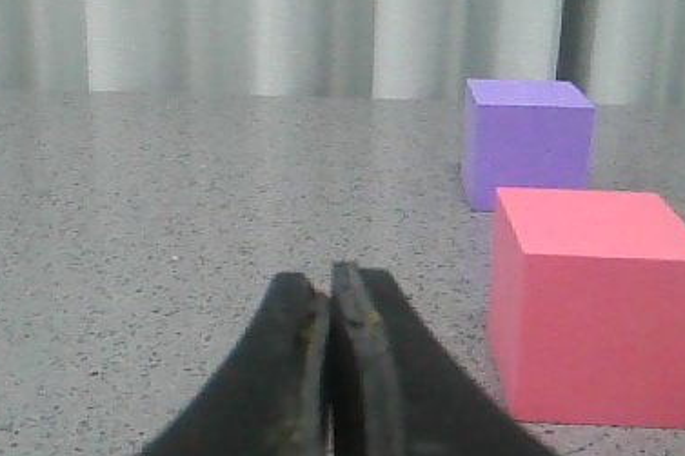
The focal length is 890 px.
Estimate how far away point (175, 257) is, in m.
0.42
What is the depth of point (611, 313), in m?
0.28
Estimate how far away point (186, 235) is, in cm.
44.2
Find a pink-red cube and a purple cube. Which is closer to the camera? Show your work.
Pink-red cube: at (602, 275), depth ~ 28.0 cm
Purple cube: at (526, 126), depth ~ 46.8 cm
Compare the depths: 28.0 < 46.8
Answer: pink-red cube
